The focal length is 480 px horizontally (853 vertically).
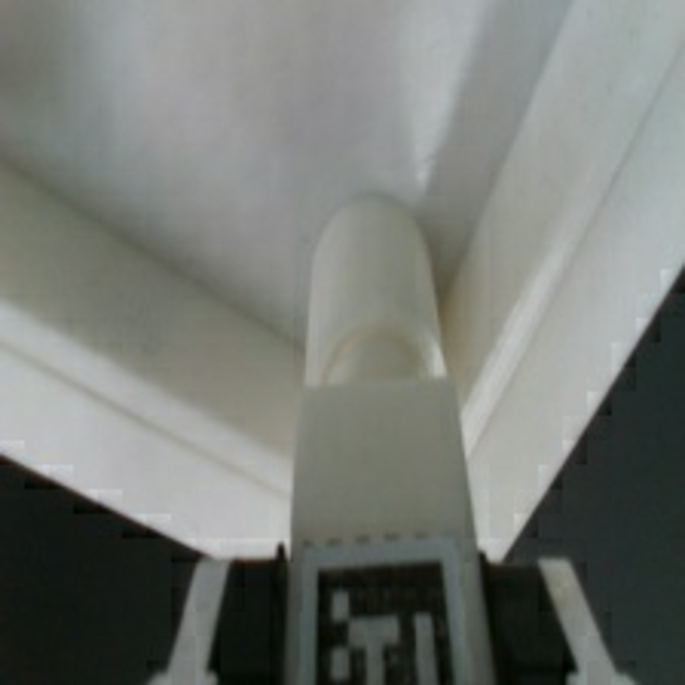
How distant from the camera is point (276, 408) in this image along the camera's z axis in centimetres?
11.9

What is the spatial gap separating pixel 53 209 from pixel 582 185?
0.381ft

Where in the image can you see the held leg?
(380, 399)

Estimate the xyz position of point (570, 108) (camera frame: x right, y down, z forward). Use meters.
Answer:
(0.044, -0.025, 0.096)

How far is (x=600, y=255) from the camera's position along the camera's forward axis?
98 millimetres

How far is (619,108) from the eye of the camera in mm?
87

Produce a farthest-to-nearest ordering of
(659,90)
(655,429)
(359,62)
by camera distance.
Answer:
(655,429)
(359,62)
(659,90)

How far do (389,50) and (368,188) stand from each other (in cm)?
1.9

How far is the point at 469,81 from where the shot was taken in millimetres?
112

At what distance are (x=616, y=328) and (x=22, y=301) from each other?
0.125 meters

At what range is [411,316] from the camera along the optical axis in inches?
3.85

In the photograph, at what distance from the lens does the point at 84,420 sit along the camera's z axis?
0.363 feet

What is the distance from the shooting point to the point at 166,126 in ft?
0.370

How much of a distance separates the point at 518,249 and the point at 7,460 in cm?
15.6

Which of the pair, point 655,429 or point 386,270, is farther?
point 655,429

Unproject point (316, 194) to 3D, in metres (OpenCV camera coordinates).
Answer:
(-0.008, -0.020, 0.119)

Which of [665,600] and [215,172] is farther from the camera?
[665,600]

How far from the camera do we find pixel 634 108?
0.087m
